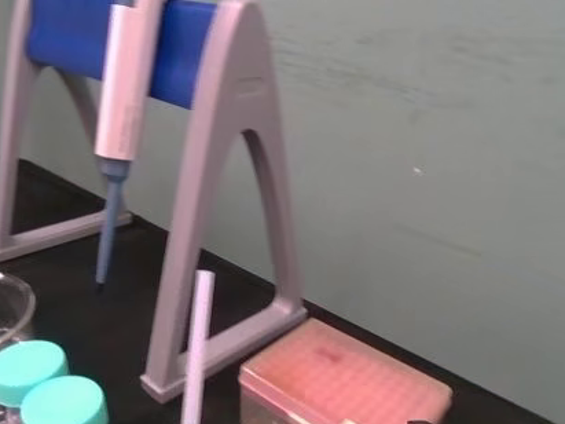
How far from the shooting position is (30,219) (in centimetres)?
66.1

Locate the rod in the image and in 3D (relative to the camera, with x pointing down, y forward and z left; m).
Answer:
(194, 379), at (0.072, 0.229, 0.038)

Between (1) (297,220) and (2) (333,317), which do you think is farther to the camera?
(1) (297,220)

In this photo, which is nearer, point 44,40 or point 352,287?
point 44,40

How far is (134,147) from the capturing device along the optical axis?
1.280 ft

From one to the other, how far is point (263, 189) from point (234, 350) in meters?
0.132

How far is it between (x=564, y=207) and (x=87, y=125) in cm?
53.9

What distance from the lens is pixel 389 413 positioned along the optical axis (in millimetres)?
332

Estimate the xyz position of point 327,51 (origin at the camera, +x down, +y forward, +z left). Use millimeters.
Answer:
(-216, 752, -61)

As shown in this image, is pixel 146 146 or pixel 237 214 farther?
pixel 146 146

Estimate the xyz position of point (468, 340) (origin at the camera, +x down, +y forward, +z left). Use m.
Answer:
(0.177, 0.740, -0.255)

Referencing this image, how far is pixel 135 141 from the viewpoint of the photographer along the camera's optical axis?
390 millimetres

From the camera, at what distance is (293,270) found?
18.35 inches

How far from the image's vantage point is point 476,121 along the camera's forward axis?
0.652 metres

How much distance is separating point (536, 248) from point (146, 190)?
739 mm

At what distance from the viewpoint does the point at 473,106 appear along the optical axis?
2.131 feet

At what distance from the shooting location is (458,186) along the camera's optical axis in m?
0.688

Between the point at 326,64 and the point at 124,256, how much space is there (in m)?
0.383
